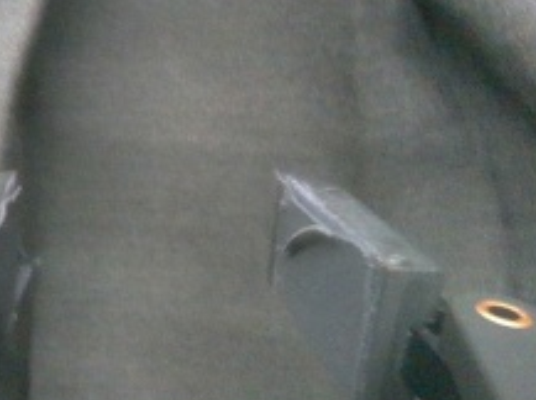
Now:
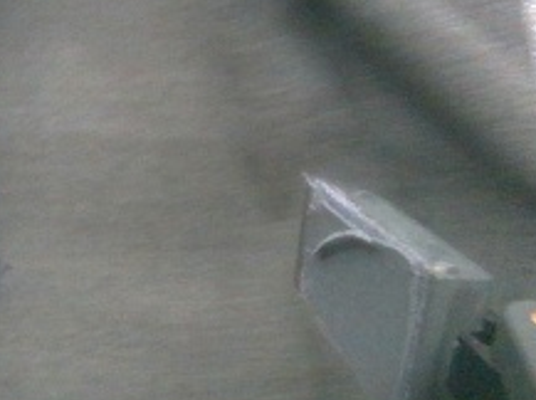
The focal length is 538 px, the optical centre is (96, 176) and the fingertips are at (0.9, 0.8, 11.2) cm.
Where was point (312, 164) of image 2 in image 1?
[416, 182]
